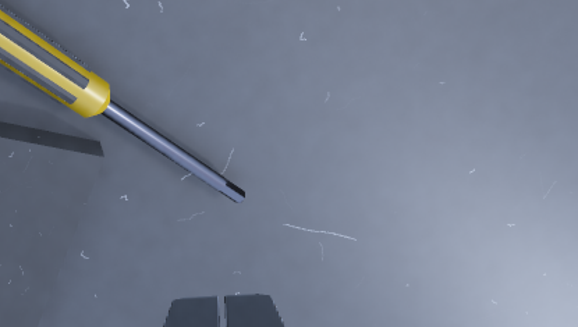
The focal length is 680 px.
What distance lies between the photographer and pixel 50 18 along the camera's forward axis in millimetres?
174

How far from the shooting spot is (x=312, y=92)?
8.76 inches

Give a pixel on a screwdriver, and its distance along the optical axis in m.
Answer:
[7, 41], 0.160 m

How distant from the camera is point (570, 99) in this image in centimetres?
27.4

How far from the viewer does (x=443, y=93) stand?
246 millimetres

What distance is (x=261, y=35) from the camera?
0.666ft

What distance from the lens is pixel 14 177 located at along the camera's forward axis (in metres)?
0.186

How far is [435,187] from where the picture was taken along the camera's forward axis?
10.67 inches

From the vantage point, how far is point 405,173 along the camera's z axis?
26.1 cm
